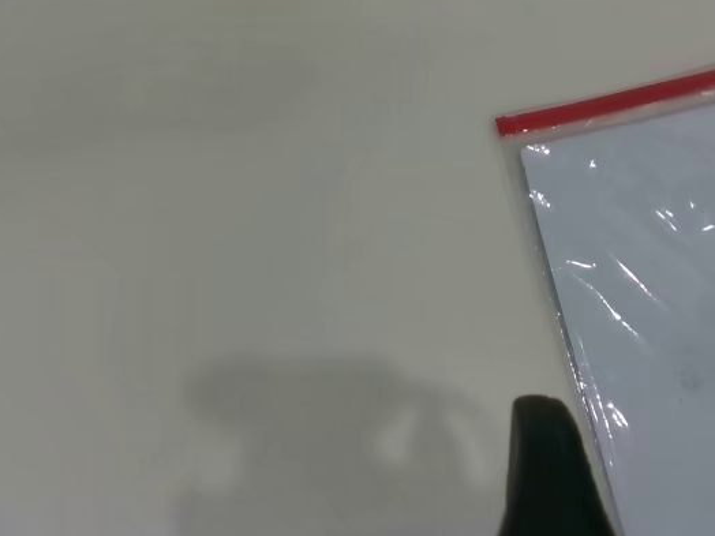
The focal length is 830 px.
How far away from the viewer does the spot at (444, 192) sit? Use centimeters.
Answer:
About 43.0 cm
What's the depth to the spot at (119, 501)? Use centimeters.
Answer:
About 40.3 cm
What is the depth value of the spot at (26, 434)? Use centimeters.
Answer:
About 40.8 cm
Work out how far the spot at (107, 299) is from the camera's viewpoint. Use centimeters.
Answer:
About 41.9 cm
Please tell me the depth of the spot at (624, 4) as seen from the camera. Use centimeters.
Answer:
About 44.6 cm
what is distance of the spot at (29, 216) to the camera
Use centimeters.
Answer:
About 42.5 cm
